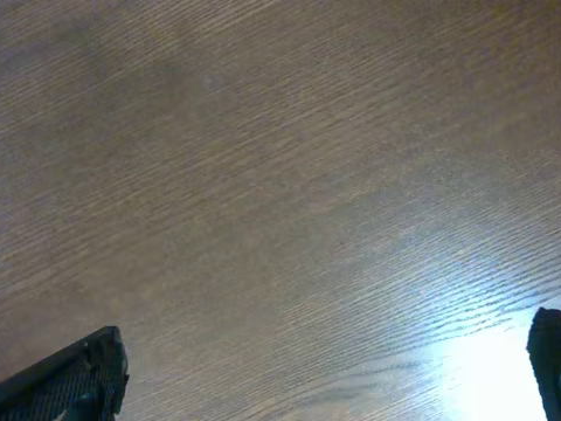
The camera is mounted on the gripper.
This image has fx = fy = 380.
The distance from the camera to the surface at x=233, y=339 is 27.4 centimetres.
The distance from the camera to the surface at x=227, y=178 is 26.4 centimetres.
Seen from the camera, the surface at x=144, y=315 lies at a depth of 27.4 centimetres.
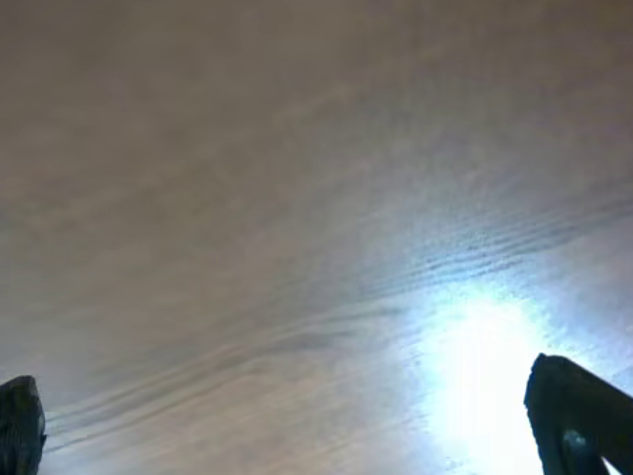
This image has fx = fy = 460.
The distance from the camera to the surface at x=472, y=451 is 31.9 centimetres.
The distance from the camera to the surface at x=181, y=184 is 24.9 centimetres.
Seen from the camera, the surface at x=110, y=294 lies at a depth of 25.7 centimetres.
